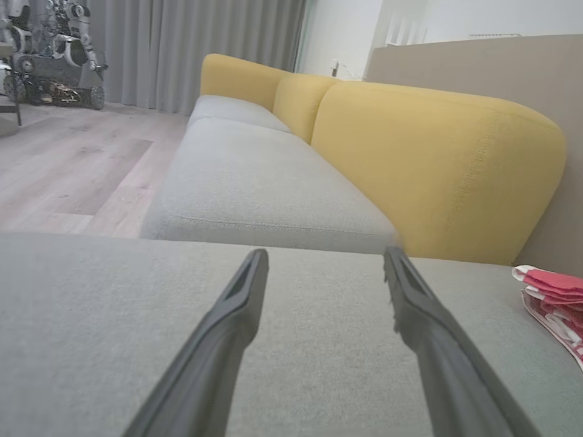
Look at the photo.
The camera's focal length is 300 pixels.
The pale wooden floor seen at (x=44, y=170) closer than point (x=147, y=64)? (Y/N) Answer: Y
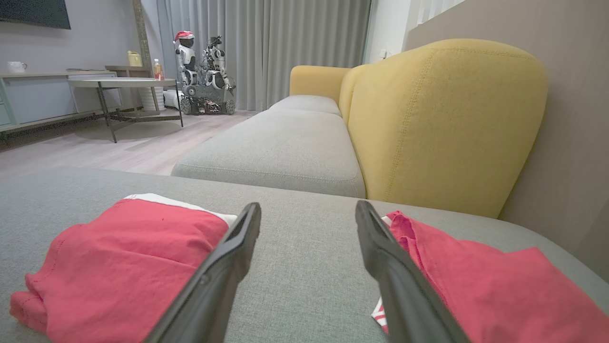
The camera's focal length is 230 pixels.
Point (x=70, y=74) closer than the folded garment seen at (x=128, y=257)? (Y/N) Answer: N
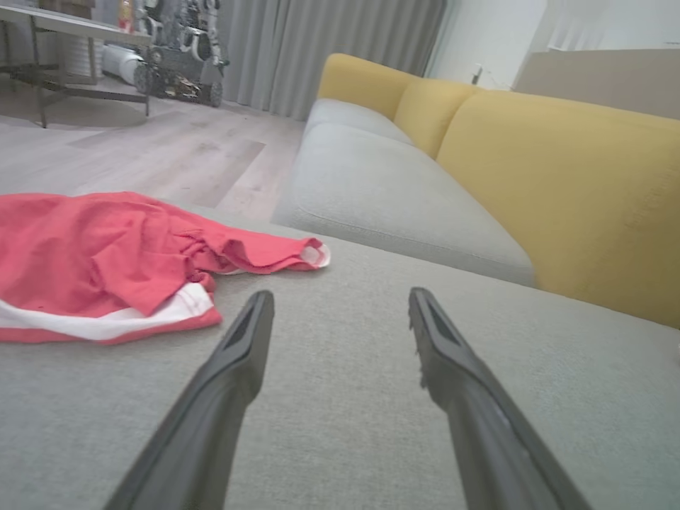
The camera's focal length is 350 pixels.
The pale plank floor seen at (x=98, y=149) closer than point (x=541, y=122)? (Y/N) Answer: N
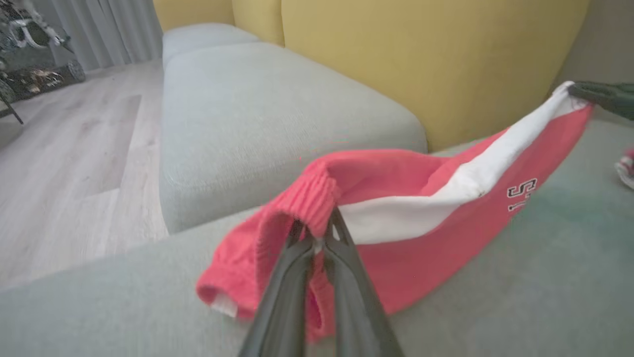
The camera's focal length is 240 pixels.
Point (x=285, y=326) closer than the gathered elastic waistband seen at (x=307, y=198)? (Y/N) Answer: Y
